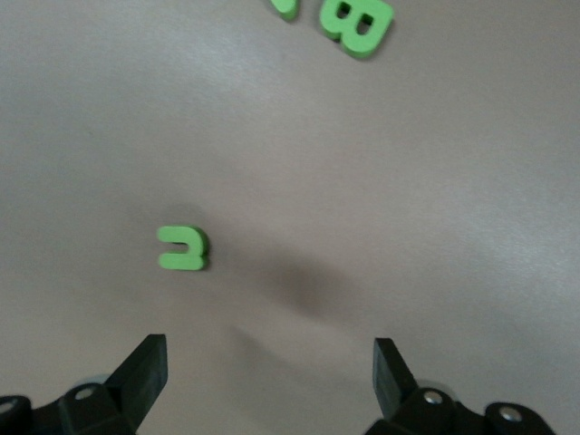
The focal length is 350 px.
does the green letter seen at (x=198, y=245) exceed 10 cm in distance from the camera
Yes
What depth does the camera see the spot at (x=236, y=384) at, in cm?
20.0 cm
From where this photo was taken, how far away is the spot at (x=399, y=166), in cm?
17.5 cm
Determine whether the spot at (x=226, y=377) is positioned farther from the camera than the spot at (x=437, y=17).
Yes
Quick one: depth of the spot at (x=482, y=174), in cm?
17.2 cm
Say the depth of the spot at (x=552, y=304). Measure in cm.
17.7 cm
Between the green letter seen at (x=198, y=245) and the spot at (x=437, y=17), how far is it, in cm?
16.1 cm
How far is the spot at (x=400, y=172) from me, looking through this camera, in cm?
17.6 cm
